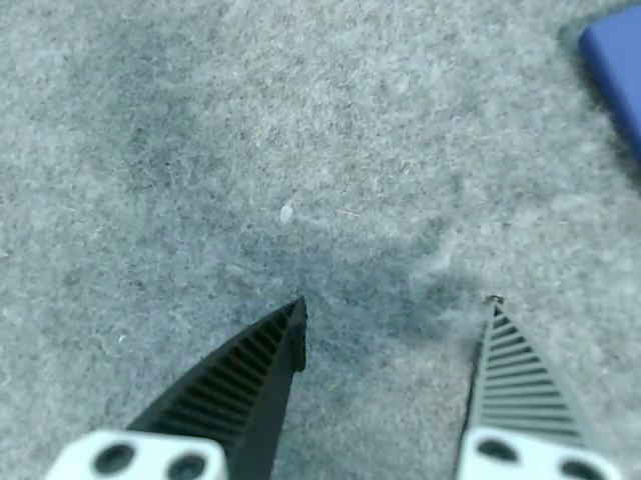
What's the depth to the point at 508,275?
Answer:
Looks like 131 mm.
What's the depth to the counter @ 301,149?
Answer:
Looks like 150 mm.
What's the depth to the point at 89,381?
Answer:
Looks like 156 mm.
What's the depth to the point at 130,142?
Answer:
Looks like 164 mm.
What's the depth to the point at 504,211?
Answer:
Looks like 133 mm.
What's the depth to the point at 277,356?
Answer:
Looks like 107 mm.
